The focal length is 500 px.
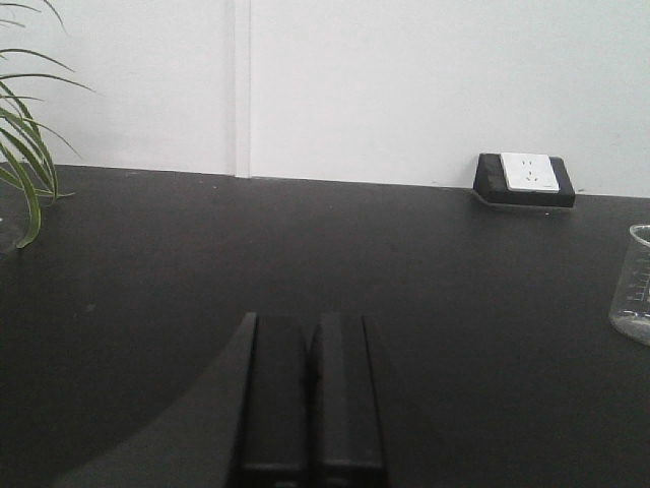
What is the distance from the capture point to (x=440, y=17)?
0.831 metres

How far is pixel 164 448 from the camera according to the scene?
7.8 centimetres

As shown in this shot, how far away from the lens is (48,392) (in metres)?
0.356

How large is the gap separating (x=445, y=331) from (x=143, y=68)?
0.674m

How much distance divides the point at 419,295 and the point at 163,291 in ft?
0.869

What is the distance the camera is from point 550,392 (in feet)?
1.281

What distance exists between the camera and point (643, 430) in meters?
0.356

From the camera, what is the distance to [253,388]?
0.298 feet

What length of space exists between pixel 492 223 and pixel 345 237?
24.5 centimetres

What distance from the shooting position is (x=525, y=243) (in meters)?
0.691

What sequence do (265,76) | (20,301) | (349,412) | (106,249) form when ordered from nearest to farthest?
(349,412), (20,301), (106,249), (265,76)

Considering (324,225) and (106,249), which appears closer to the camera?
(106,249)

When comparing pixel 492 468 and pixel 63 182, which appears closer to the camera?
pixel 492 468

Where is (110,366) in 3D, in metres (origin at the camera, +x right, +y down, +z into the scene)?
(-0.156, 0.111, 0.388)

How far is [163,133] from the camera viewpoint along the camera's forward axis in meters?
0.896

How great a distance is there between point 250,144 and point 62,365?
0.578 metres

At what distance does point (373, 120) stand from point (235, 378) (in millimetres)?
836

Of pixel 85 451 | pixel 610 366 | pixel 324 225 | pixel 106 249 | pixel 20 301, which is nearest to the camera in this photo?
pixel 85 451

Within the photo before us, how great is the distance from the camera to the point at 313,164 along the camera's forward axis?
36.16 inches

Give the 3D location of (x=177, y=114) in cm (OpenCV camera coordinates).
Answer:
(-23.9, -19.0, 88.5)

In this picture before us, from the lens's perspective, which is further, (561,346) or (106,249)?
(106,249)

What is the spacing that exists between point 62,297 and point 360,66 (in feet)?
1.965

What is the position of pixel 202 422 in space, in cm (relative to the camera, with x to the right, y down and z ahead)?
(-1.7, 3.1, 7.9)
